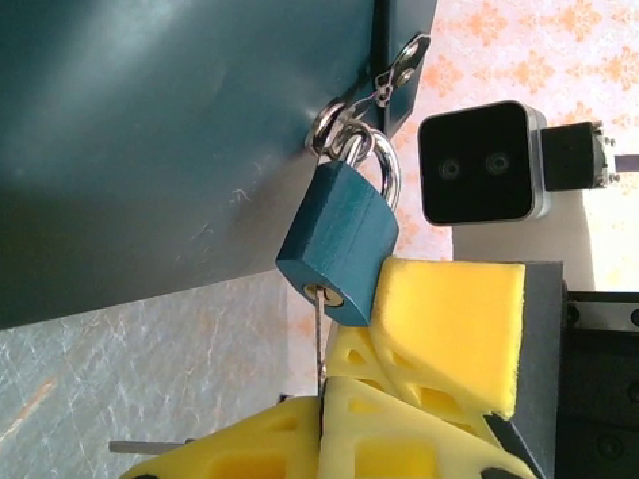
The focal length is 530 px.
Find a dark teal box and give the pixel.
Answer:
[130,89]

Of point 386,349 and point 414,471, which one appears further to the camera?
point 386,349

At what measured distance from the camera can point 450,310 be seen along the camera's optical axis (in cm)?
11.1

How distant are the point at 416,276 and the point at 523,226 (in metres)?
0.10

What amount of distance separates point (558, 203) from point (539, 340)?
3.11 inches

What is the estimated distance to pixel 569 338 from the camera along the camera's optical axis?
0.17 metres

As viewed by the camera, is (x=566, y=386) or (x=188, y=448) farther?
(x=566, y=386)

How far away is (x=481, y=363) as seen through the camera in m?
0.11

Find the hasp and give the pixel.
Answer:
[400, 65]

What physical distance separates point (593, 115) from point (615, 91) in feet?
0.14

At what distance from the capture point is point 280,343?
69.6 cm

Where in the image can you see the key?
[318, 340]

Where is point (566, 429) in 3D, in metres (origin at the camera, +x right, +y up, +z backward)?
(0.068, -0.053, -0.150)

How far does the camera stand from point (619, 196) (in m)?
0.72

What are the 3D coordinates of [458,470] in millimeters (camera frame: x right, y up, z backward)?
(17, -28, -66)

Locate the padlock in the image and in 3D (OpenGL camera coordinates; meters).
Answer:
[341,238], at (0.004, 0.000, -0.102)

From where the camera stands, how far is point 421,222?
29.37 inches

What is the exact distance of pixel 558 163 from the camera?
0.597 ft

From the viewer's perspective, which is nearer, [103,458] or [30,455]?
[30,455]

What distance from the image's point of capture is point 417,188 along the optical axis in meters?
0.74

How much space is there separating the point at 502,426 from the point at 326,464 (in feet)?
0.20
